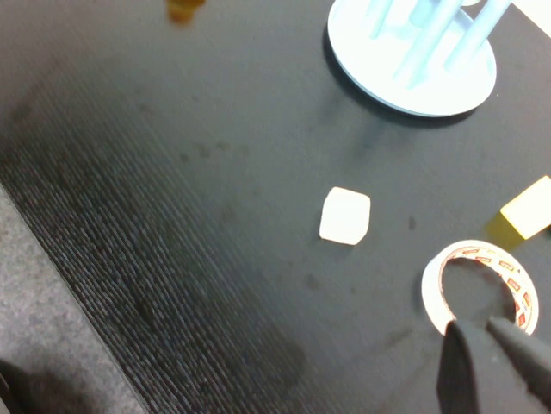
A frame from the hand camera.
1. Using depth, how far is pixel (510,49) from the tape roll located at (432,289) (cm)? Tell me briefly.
The segment joining pixel (510,49) and the tape roll located at (432,289) has a length of 34cm.
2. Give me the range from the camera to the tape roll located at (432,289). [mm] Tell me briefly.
The tape roll located at (432,289) lies at roughly 413mm from the camera.
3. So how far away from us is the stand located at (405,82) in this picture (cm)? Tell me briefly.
From the lens, the stand located at (405,82) is about 53cm away.
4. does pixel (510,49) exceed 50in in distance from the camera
no
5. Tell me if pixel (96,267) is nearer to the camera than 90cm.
yes
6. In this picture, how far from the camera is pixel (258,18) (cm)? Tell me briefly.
Seen from the camera, pixel (258,18) lies at a depth of 53cm.
